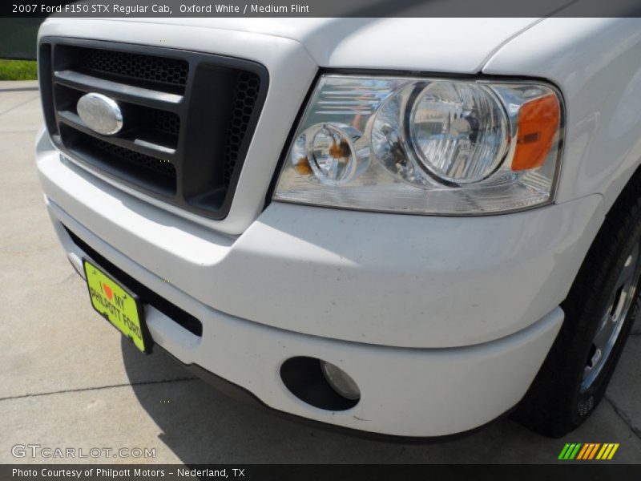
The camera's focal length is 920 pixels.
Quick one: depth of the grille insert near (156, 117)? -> 1.90 meters
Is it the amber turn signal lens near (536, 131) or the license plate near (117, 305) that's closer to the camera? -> the amber turn signal lens
